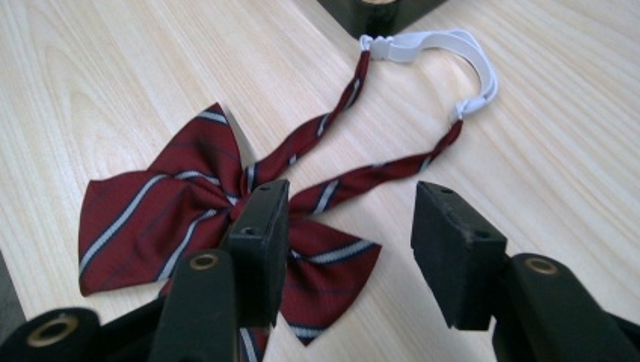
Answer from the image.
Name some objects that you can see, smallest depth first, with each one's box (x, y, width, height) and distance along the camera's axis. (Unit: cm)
black object: [0, 179, 288, 183]; 7.5 cm
red striped bow tie: [78, 39, 388, 321]; 16.1 cm

